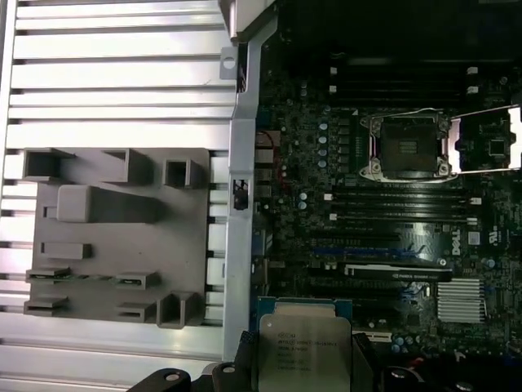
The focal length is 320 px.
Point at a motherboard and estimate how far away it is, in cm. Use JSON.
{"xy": [388, 175], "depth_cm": 34.6}
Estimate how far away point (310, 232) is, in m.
0.351
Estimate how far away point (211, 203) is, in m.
0.381
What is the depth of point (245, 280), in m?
0.204
